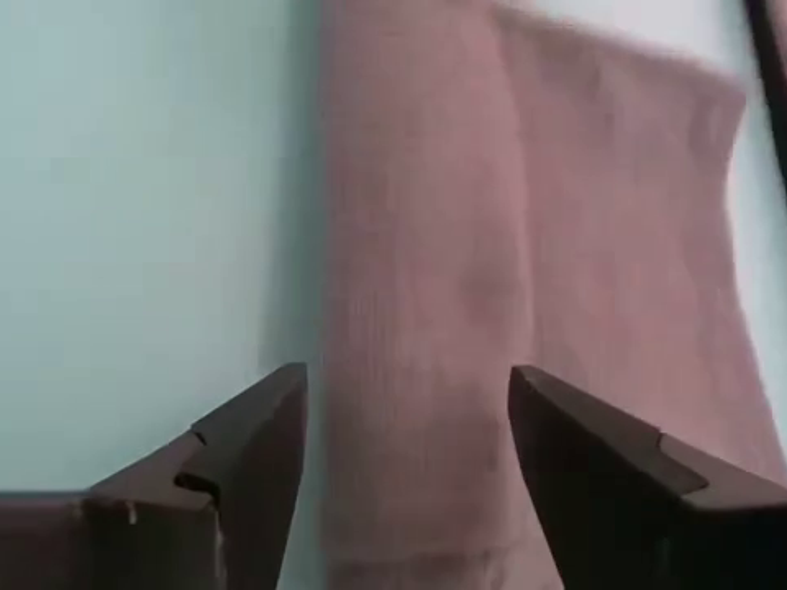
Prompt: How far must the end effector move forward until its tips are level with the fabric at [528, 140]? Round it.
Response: 7 cm

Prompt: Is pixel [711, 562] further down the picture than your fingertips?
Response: Yes

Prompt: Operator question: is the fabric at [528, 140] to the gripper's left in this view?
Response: No

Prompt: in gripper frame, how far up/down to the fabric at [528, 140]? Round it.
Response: Up 4 cm

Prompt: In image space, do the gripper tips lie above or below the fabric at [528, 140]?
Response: Below

